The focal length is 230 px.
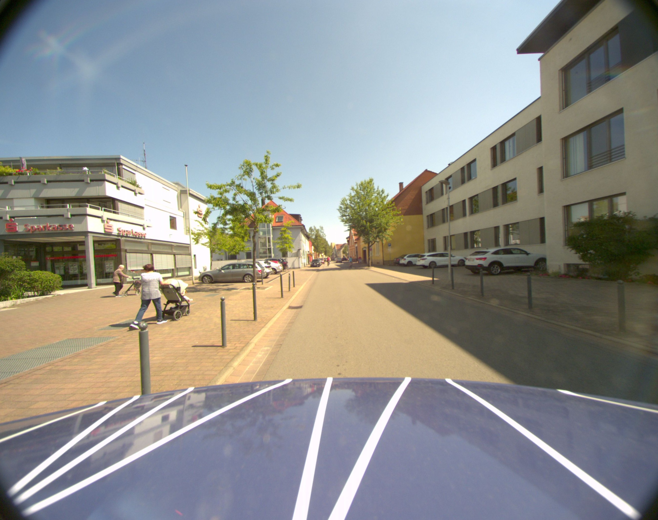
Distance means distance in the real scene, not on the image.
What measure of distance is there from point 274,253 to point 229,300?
29800mm

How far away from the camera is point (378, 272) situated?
22.1 m

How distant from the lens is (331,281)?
15.7m

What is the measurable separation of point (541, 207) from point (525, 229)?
1796 millimetres

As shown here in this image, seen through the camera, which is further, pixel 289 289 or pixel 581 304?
pixel 289 289

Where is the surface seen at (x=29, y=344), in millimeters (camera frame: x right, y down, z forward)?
(-6440, 1762, 4951)

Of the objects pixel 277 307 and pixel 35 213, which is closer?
pixel 277 307

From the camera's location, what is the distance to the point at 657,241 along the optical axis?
724 cm

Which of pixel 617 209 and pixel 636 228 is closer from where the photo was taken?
pixel 636 228

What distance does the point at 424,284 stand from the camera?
12.2 metres

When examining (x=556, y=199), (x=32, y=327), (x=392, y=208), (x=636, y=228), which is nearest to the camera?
(x=32, y=327)

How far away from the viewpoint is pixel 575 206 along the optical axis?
35.6ft

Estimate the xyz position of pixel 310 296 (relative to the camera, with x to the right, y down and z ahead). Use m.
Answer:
(-0.91, 1.56, 10.58)

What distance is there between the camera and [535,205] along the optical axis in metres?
15.4

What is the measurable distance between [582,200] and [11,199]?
32828mm

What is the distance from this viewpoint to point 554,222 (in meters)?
11.7

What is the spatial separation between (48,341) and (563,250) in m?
18.9

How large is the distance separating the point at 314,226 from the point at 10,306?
124 ft

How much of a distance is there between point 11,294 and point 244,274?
402 inches

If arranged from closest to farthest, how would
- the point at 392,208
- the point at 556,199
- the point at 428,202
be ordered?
1. the point at 556,199
2. the point at 392,208
3. the point at 428,202

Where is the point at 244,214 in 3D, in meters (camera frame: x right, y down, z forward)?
(-4.35, -2.41, 11.66)

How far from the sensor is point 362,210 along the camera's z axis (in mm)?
27686

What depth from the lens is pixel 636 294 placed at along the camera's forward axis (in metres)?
6.95
